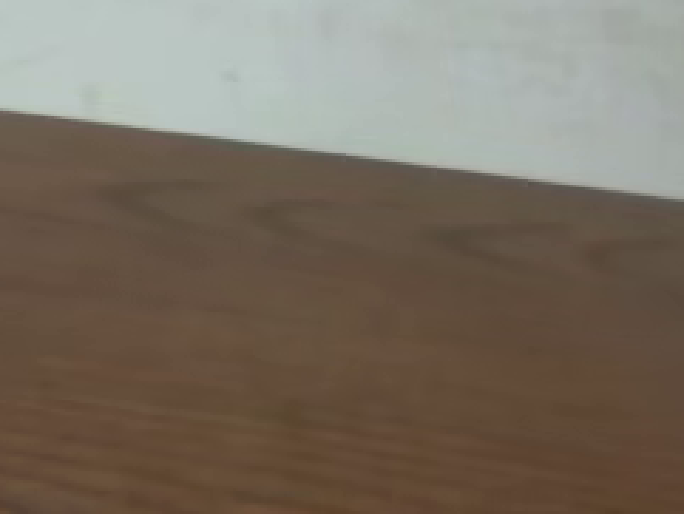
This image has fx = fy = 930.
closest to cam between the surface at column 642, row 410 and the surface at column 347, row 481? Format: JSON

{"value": "surface at column 347, row 481"}

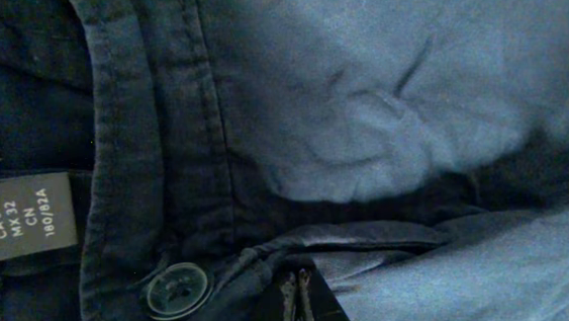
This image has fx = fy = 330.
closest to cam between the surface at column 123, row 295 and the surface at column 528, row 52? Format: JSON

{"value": "surface at column 123, row 295"}

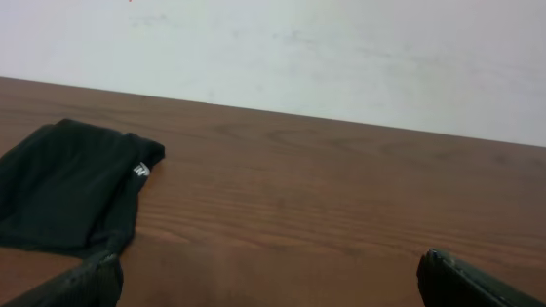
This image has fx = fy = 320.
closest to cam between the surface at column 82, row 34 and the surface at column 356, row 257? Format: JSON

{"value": "surface at column 356, row 257"}

